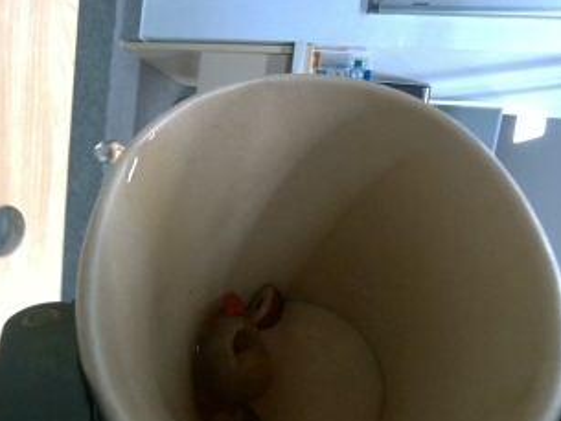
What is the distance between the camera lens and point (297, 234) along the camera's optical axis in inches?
5.12

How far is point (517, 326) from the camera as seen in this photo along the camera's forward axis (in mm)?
70

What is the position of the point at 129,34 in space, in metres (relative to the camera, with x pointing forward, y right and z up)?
(1.484, -0.575, 0.673)

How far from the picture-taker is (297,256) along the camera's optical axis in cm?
13.9

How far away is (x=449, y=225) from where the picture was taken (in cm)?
8.8

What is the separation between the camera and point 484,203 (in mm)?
80

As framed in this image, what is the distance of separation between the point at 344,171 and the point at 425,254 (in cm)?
2.8

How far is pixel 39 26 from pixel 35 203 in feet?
0.577

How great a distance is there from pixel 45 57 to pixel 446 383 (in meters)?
0.451

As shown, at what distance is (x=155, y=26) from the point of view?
1478 mm

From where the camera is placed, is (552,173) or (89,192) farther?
(552,173)

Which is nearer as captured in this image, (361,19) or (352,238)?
(352,238)

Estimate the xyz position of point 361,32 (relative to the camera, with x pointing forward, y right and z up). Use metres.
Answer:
(1.373, 0.272, 0.604)

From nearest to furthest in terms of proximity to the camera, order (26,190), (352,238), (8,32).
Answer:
(352,238) < (8,32) < (26,190)

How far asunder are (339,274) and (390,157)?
0.178 feet

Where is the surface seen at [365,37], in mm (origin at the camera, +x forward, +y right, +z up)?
(1373, 284, 586)

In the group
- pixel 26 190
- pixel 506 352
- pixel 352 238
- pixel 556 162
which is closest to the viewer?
pixel 506 352

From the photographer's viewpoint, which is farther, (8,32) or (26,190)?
(26,190)

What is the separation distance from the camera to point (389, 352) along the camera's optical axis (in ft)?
0.394

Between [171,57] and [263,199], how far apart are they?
65.15 inches

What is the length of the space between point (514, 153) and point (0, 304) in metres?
2.217

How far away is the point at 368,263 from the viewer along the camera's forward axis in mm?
121

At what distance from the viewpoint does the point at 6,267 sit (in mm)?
373
